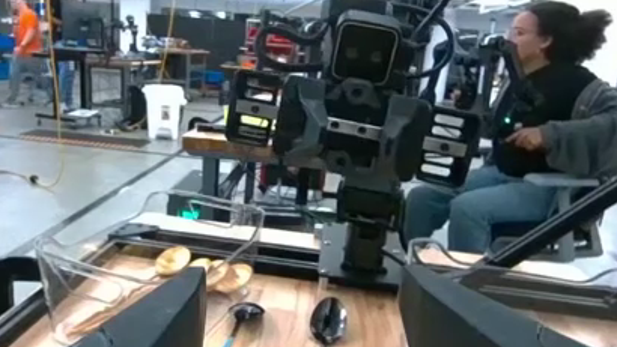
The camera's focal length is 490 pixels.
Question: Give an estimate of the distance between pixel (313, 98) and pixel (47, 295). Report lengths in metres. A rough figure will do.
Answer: About 0.36 metres.

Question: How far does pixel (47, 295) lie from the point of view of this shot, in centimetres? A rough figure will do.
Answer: About 48 centimetres.

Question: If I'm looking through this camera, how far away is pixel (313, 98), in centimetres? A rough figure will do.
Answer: About 36 centimetres.

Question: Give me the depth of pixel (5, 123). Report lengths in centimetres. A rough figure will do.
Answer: About 507 centimetres.

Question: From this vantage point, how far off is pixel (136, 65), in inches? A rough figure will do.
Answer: About 207 inches.

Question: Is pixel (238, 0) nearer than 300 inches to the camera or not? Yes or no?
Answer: Yes.

